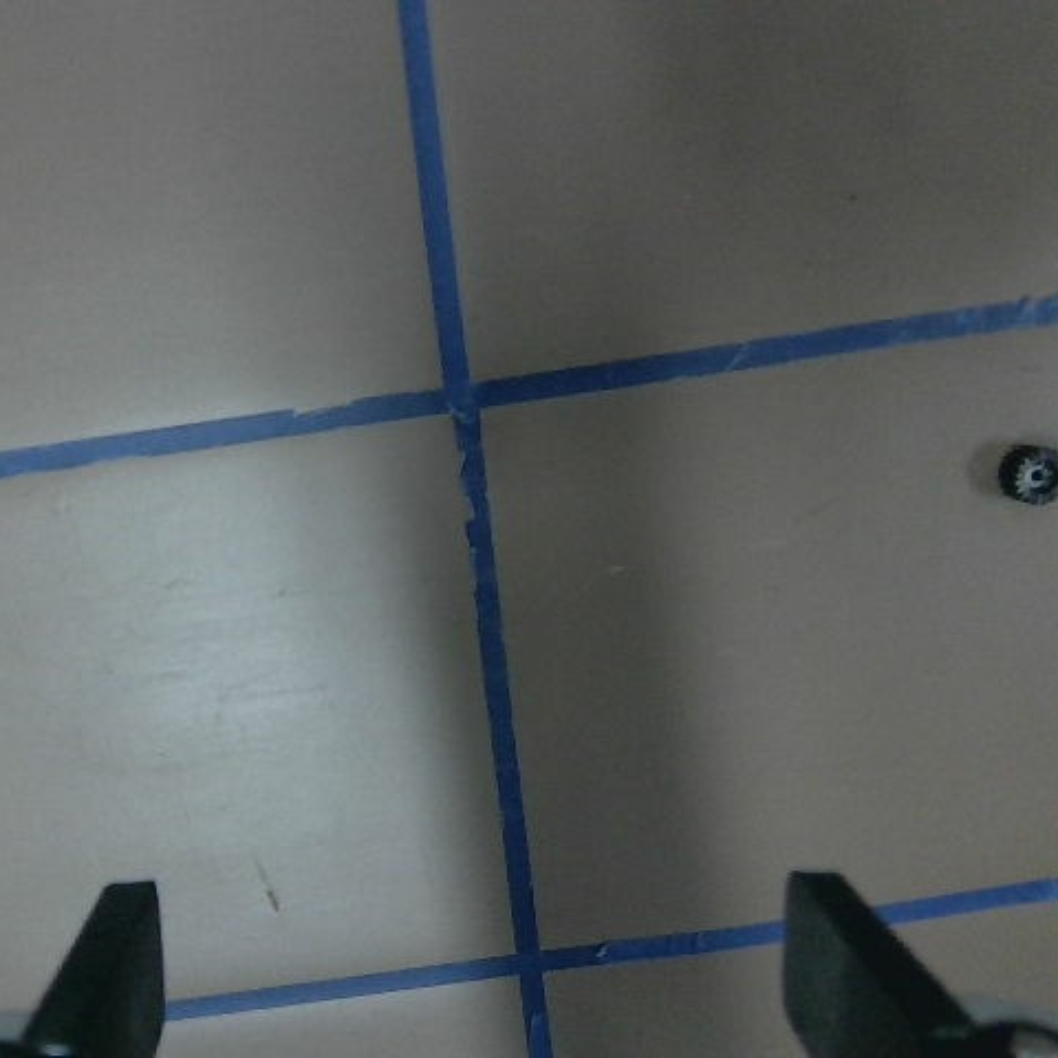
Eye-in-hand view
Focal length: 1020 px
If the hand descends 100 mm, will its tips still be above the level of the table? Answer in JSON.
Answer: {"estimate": true}
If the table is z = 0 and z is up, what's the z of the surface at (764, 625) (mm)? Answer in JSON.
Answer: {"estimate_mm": 0}
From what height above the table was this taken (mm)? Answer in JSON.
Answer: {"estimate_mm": 386}
